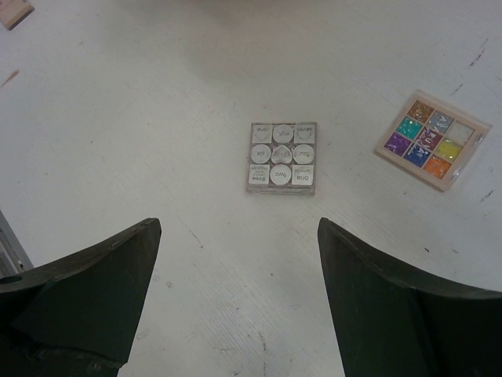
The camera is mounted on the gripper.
Q1. pointing line of jaws within 35 millimetres of the silver square palette at x=283, y=148
A1. no

Q2. tool tip to the multicoloured square palette at x=433, y=137, distance please
Roughly is fine. Say it as you would aloud.
A2. two hundred twenty-four millimetres

Q3. Determine the axial distance between the fingertips and the silver square palette at x=283, y=148. Roughly is fine. Say it as you would aloud.
A3. one hundred thirty-eight millimetres

